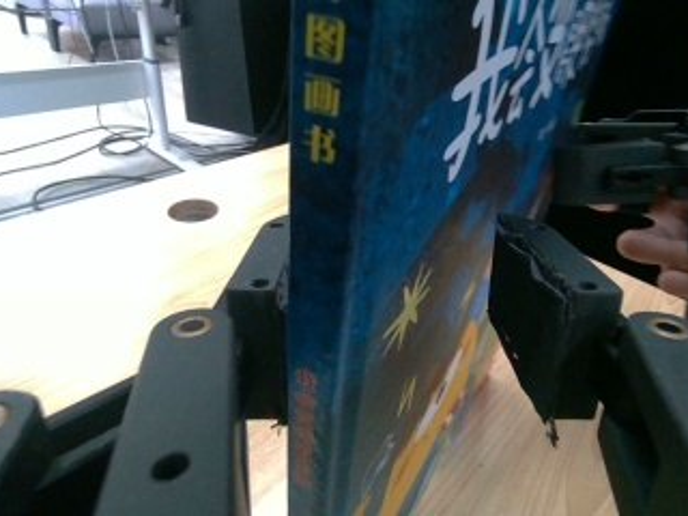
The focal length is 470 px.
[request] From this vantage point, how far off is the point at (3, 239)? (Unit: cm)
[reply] Close to 41.4 cm.
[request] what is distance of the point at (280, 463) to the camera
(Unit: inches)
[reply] It's about 10.1 in away.
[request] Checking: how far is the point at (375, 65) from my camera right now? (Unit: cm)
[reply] 5.0 cm or so.
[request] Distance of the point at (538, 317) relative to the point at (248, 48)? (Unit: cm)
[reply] It's about 174.8 cm.
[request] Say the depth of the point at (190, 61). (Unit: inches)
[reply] Approximately 75.5 in.
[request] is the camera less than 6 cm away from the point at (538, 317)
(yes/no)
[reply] No
